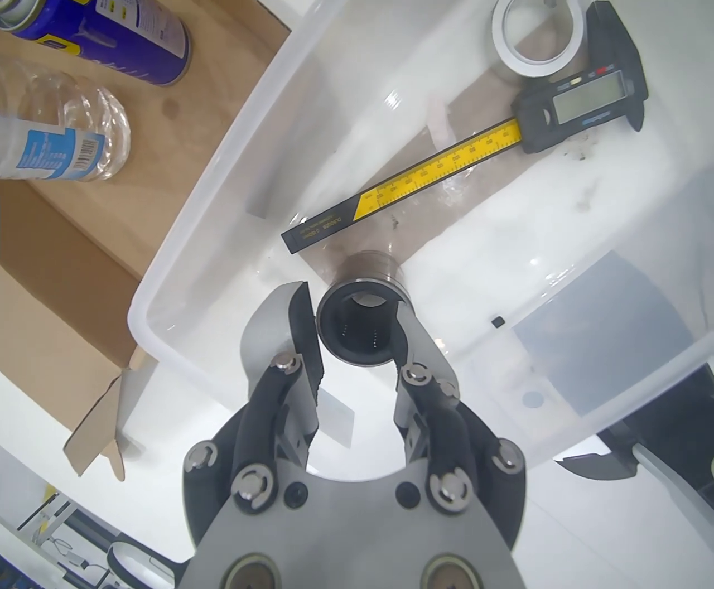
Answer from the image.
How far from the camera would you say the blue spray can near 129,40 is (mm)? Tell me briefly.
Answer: Roughly 118 mm.
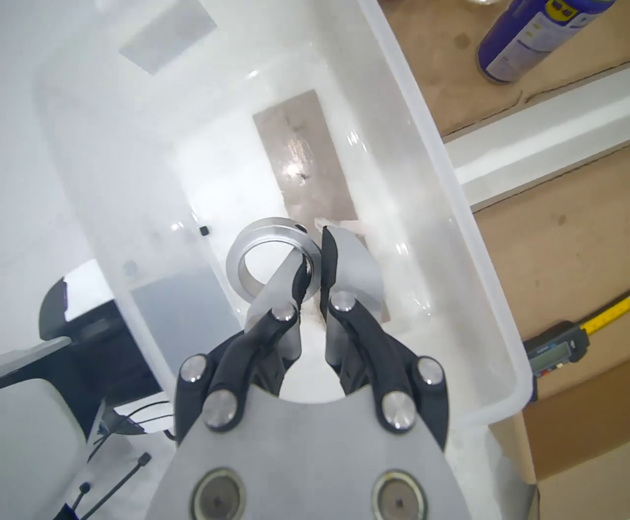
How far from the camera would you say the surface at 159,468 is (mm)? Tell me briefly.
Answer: Roughly 1123 mm.
